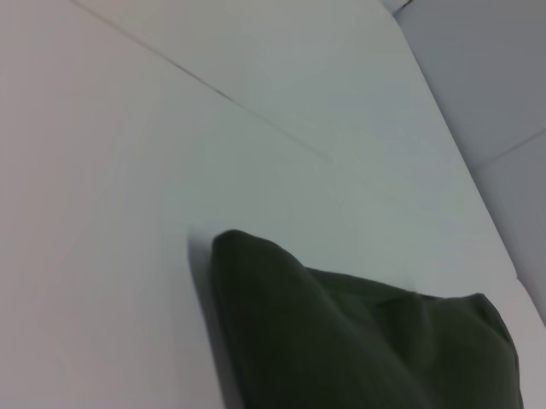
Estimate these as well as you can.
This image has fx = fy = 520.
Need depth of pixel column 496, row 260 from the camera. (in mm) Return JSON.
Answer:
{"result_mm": 688}
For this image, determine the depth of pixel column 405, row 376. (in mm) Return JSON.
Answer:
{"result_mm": 243}
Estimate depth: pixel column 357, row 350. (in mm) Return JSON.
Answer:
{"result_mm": 218}
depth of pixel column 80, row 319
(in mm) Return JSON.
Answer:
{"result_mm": 181}
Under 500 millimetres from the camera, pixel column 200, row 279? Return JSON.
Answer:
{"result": true}
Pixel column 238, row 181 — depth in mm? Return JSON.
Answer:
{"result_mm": 302}
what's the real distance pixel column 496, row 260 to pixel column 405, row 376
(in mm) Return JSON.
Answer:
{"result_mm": 504}
